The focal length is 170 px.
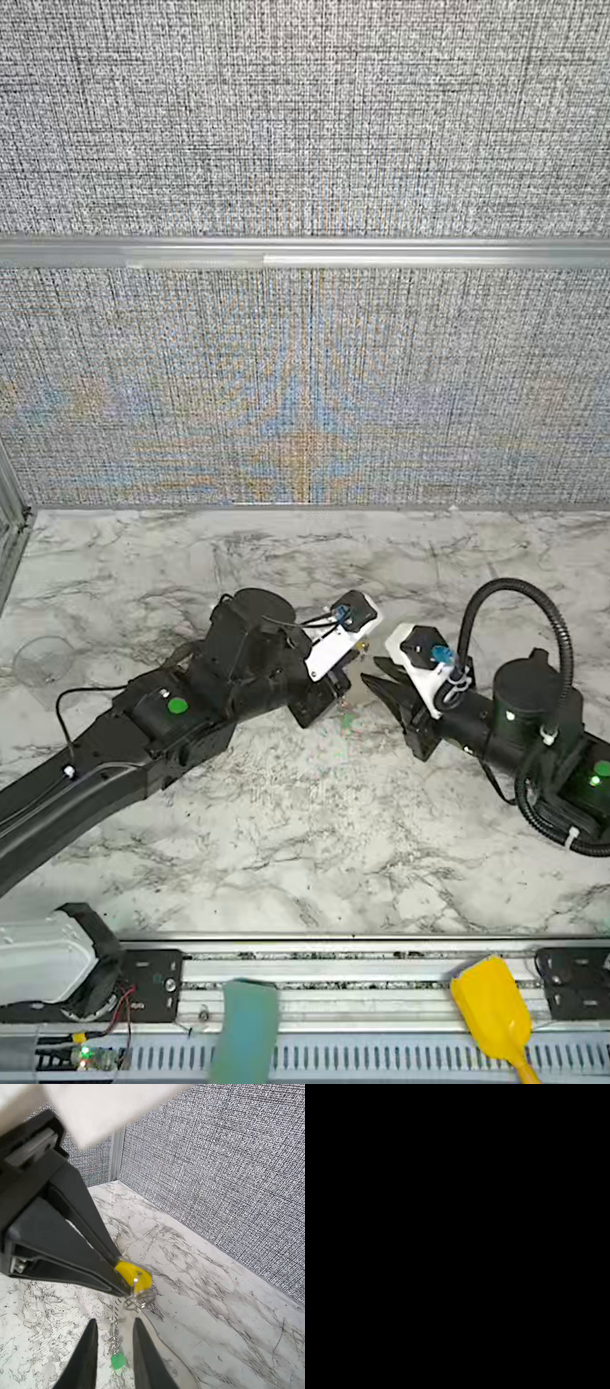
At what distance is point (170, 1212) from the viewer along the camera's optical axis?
2.366 ft

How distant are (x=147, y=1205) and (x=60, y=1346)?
53.2 centimetres

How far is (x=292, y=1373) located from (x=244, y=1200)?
37.3 cm

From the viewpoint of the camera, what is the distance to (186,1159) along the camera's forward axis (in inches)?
24.27

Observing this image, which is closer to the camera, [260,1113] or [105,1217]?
[260,1113]

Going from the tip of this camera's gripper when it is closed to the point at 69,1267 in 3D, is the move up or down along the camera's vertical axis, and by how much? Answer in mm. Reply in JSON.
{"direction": "up", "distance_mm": 32}

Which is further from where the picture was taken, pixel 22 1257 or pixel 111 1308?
pixel 111 1308

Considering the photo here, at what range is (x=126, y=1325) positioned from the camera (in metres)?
0.343

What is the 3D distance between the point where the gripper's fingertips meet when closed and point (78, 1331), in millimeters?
271

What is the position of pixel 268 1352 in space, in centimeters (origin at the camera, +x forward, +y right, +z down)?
(39.7, 21.8, 21.1)

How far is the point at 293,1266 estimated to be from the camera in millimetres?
538

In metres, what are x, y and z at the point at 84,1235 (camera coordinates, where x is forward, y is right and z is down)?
(0.092, -0.039, -0.001)

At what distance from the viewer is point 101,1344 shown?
30.5 cm

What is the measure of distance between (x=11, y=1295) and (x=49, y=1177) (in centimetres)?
36.7

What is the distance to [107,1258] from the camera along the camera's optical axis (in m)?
0.099

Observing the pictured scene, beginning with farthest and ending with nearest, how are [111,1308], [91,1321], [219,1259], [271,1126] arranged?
[219,1259] → [271,1126] → [111,1308] → [91,1321]

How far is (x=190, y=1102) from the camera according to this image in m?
0.546

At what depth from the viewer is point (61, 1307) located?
1.065 feet

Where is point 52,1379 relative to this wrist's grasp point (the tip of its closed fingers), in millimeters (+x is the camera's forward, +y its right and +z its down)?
(155, -135, 163)

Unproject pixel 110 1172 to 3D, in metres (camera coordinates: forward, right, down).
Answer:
(0.830, -0.218, -0.307)

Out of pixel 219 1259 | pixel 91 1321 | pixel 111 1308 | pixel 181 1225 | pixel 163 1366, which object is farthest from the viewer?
pixel 181 1225

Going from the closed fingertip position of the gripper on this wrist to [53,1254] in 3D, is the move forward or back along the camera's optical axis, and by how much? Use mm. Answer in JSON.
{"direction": "back", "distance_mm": 25}

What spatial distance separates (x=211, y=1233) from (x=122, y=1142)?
0.523 m

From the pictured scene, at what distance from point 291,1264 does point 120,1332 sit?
1.568ft

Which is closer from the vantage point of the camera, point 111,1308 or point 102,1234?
point 102,1234

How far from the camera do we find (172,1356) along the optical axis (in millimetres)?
332

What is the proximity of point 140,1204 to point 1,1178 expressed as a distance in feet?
2.107
